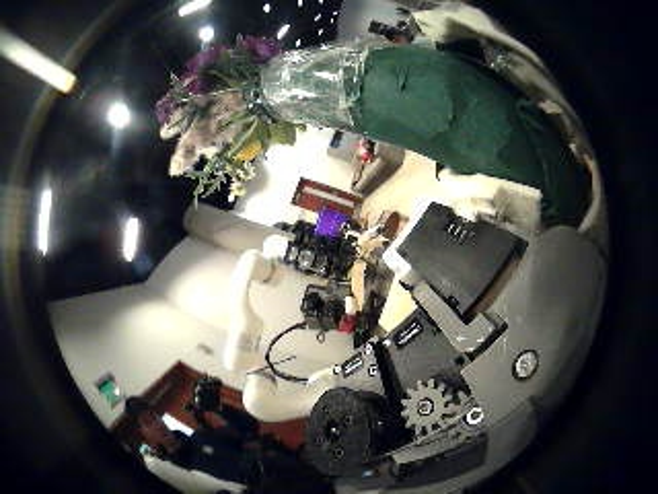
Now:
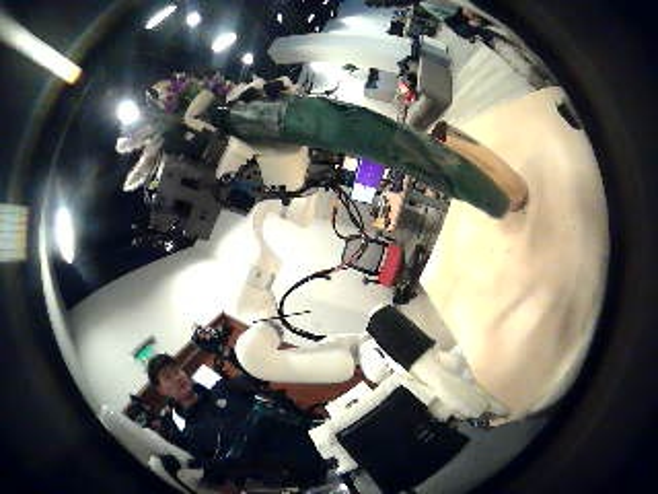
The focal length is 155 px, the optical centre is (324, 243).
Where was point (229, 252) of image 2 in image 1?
[184, 294]
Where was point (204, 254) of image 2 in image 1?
[155, 293]
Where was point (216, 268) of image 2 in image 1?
[170, 311]
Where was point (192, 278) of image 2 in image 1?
[145, 318]
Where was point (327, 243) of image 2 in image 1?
[286, 292]
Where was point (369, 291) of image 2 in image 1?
[328, 337]
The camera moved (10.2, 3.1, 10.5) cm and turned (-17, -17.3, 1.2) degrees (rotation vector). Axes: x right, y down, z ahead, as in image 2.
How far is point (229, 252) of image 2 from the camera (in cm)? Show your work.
Same point in image 1: (184, 294)
Lens distortion: too large to triangulate
Depth by eye ≈ 204.5 cm
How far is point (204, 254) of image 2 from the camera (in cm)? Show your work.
Same point in image 1: (155, 293)
Lens distortion: too large to triangulate
Depth by eye ≈ 195.2 cm
